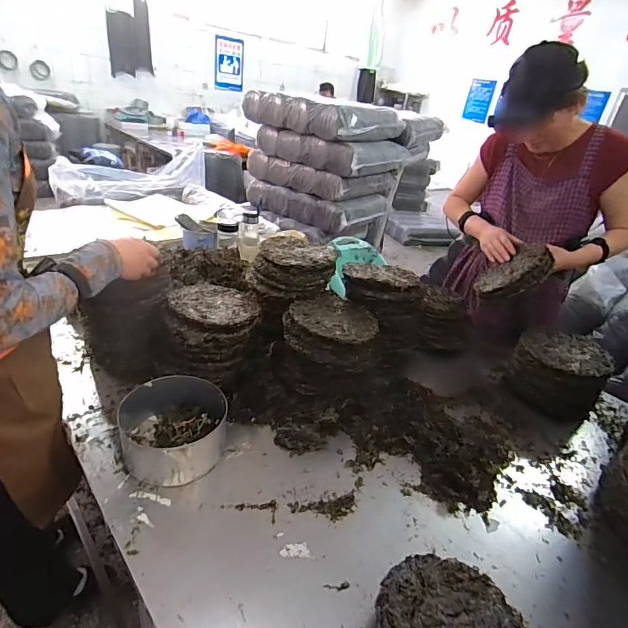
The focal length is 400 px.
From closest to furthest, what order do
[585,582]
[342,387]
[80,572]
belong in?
[585,582]
[342,387]
[80,572]

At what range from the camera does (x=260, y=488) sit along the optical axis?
2.344ft

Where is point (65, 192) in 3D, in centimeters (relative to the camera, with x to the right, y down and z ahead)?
(-123.4, -60.3, 198.2)

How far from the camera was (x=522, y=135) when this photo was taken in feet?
3.83

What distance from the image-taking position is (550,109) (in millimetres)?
1053

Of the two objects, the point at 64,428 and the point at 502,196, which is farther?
the point at 502,196

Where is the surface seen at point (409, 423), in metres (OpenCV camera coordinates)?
(0.216, 0.248, 0.899)

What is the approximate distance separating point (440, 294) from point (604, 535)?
2.476ft

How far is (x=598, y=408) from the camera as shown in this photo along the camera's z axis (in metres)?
1.13

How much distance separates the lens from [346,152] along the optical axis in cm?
265.7

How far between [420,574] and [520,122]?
1.17 m

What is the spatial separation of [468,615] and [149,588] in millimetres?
433

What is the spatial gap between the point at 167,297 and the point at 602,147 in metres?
1.30

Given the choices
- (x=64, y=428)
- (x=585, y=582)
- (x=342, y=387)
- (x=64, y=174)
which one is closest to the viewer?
(x=585, y=582)

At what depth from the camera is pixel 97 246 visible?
70.2 centimetres

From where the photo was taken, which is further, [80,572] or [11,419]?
[80,572]

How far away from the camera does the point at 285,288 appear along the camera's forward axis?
0.97 metres

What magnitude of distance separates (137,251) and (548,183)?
1.20m

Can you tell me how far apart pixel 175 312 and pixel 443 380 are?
2.544 feet

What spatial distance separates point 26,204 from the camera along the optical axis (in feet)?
2.07

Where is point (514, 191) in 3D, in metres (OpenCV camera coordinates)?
(0.654, -0.401, 1.302)

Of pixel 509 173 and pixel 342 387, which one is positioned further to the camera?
pixel 509 173

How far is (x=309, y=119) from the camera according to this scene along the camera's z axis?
105.16 inches
